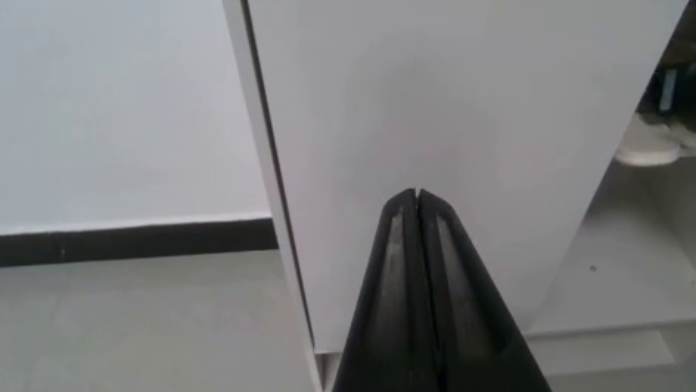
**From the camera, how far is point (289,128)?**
around 234 mm

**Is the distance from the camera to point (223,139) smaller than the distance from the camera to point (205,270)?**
yes

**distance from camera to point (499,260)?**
around 325 mm

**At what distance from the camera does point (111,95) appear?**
around 463 mm

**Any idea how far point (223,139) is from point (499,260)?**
around 307 mm

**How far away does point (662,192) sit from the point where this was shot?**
around 500 mm

